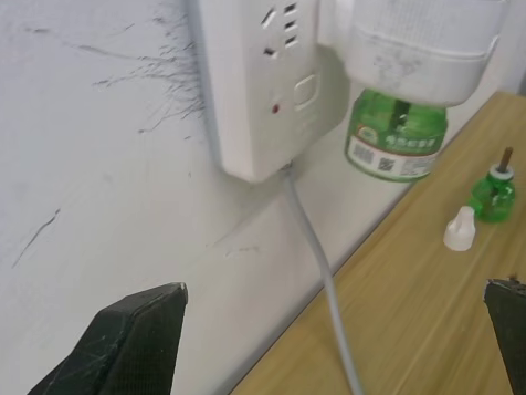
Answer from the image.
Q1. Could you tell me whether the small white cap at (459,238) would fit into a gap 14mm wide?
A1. No.

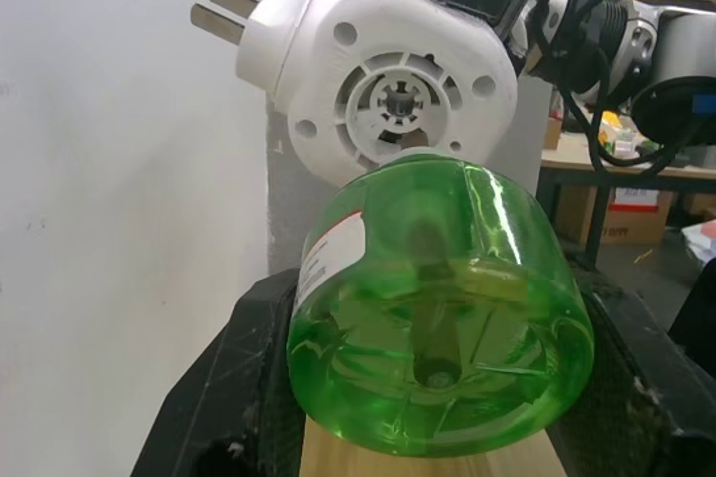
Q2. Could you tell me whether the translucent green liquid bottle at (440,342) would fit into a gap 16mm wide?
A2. No.

